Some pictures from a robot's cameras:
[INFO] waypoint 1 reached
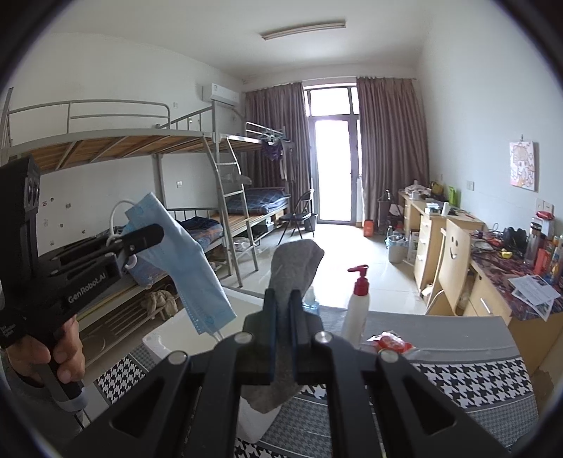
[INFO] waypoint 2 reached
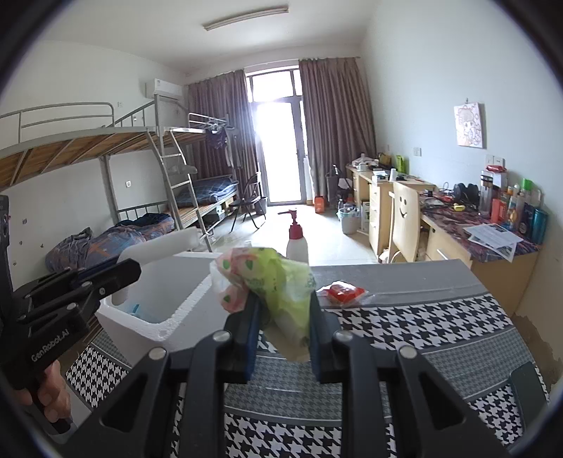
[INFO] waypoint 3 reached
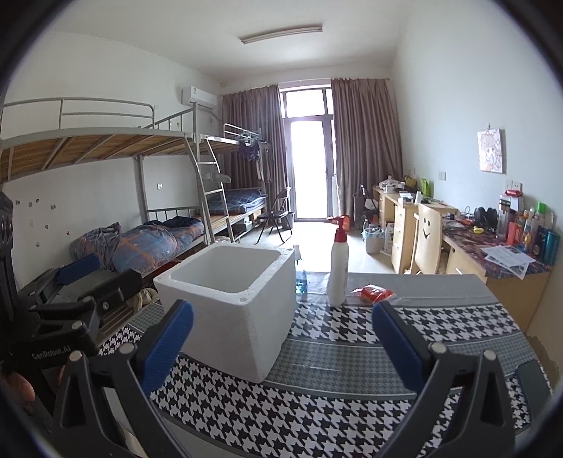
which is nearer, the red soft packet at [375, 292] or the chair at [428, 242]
red soft packet
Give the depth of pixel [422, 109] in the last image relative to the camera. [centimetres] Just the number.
187.3
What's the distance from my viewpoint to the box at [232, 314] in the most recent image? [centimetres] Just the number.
22.9
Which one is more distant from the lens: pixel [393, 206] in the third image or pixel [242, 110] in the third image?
pixel [242, 110] in the third image
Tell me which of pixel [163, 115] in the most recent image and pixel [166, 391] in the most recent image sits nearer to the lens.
pixel [166, 391] in the most recent image
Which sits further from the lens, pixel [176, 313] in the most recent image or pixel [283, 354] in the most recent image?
pixel [283, 354] in the most recent image
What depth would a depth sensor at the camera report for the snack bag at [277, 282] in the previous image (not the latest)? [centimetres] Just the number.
10.9
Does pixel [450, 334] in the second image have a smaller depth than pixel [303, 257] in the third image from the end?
nope
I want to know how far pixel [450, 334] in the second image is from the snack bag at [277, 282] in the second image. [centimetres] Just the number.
37.6
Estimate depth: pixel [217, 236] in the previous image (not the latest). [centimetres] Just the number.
291.2
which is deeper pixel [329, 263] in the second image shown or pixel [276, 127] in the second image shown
pixel [276, 127] in the second image shown
